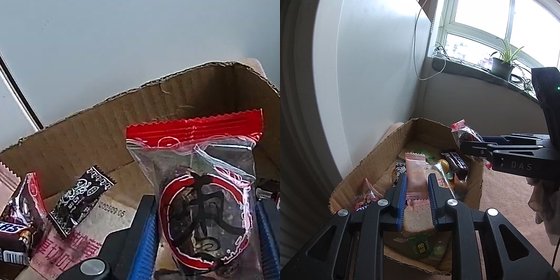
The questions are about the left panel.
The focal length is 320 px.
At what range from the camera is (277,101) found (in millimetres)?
199

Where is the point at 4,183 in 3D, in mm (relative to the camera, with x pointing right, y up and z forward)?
(-64, -20, 143)

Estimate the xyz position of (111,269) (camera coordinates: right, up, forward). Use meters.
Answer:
(-0.009, -0.035, 0.083)

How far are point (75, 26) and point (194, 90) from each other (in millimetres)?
107

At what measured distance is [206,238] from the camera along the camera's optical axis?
0.329 ft

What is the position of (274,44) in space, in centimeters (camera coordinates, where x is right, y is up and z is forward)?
(17.2, 12.5, 38.4)

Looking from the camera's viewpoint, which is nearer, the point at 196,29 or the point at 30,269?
the point at 30,269

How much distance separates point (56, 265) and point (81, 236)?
0.026 m

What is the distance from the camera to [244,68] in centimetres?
22.2

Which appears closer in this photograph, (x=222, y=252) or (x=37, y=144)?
(x=222, y=252)

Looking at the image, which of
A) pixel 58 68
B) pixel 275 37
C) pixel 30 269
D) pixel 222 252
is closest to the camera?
pixel 222 252

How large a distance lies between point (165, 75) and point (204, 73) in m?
0.086

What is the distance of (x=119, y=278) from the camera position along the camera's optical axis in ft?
0.256

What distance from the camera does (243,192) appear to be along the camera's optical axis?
0.106 metres

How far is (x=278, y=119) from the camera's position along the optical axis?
20.6 cm

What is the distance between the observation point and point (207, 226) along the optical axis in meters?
0.102

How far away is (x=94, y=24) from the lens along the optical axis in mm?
247

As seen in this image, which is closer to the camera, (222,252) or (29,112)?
(222,252)

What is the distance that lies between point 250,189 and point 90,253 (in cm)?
11.0

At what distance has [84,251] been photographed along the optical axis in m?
0.184

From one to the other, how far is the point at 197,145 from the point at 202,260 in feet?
0.143

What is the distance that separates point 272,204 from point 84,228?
12.6cm

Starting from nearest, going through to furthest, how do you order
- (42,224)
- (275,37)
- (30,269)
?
(30,269), (42,224), (275,37)
